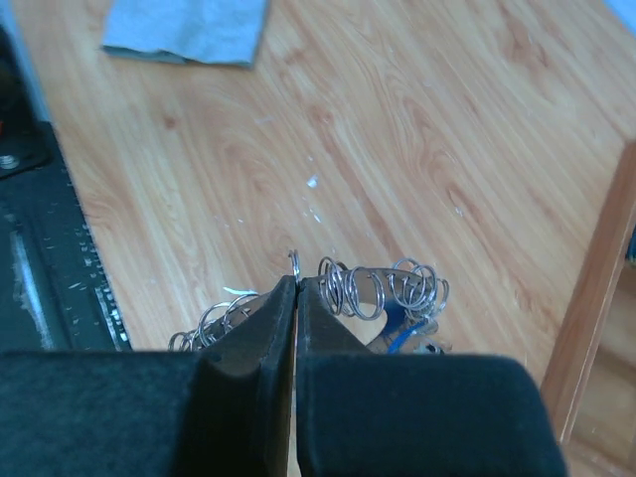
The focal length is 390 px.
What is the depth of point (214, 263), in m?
0.382
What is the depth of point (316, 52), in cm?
47.0
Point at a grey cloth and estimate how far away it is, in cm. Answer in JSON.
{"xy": [157, 30], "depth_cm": 43.9}
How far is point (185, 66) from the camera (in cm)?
45.3
